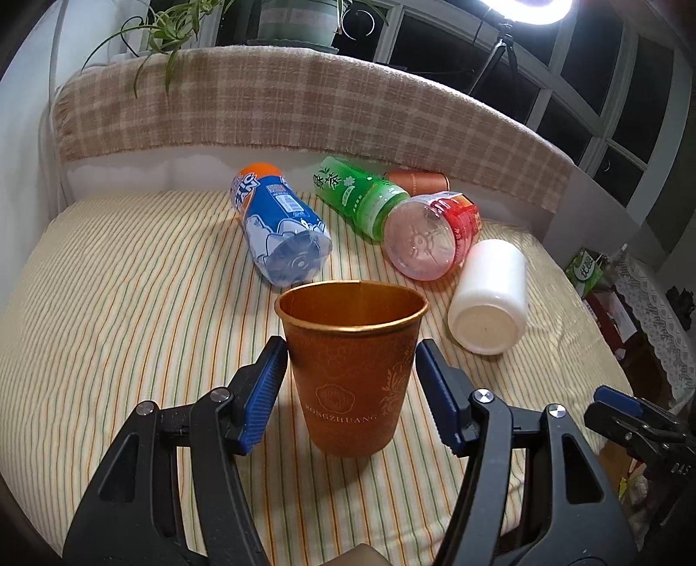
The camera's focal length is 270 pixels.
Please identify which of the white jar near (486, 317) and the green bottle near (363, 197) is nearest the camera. the white jar
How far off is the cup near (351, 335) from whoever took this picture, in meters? 0.097 meters
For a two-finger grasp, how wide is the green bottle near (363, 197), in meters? 0.059 meters
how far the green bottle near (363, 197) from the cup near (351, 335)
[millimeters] 213 millimeters
